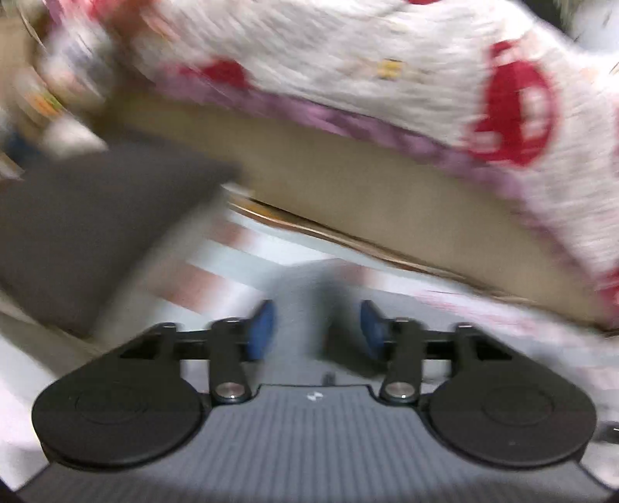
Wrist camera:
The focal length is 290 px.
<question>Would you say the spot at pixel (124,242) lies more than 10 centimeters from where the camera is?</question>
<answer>Yep</answer>
